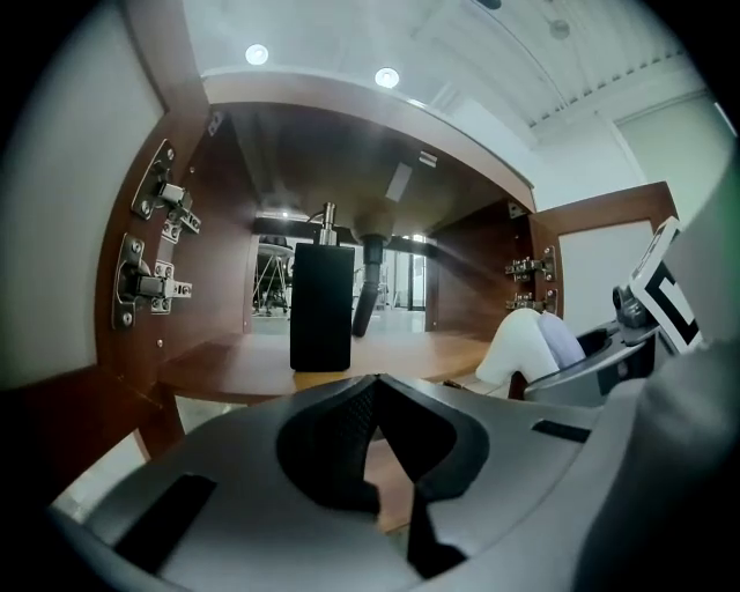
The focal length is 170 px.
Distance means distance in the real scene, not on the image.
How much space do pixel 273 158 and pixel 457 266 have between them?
0.521m

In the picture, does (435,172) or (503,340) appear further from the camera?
(435,172)

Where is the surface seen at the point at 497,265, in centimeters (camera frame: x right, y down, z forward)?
(29.6, -6.4, 35.8)

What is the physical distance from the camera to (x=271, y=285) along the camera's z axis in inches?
72.58

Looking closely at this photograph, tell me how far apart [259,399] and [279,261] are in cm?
178.1

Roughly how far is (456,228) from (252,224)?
57.1cm

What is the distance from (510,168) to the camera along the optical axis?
9.26 inches

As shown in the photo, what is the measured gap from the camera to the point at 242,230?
320mm

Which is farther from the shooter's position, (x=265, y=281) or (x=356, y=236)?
(x=265, y=281)

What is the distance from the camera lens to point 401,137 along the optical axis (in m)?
0.162

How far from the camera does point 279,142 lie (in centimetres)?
21.6

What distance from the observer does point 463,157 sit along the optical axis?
0.189m

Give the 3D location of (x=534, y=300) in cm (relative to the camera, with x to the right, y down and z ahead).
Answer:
(33.0, 1.6, 27.9)

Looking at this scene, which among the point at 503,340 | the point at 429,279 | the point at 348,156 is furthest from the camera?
the point at 429,279

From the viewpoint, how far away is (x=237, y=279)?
0.327 m

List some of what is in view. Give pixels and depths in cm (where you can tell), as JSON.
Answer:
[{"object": "black pump dispenser", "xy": [320, 304], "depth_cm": 17.8}, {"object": "cabinet shelf", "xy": [231, 367]}]

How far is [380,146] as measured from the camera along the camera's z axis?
0.208 meters

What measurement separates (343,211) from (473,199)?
30.1 centimetres
